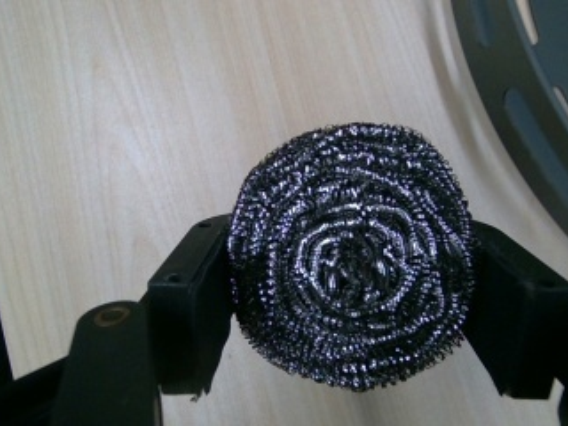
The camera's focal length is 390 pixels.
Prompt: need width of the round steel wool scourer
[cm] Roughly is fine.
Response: Looks like 4 centimeters.

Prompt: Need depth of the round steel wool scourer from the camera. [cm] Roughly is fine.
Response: Close to 6 centimeters.

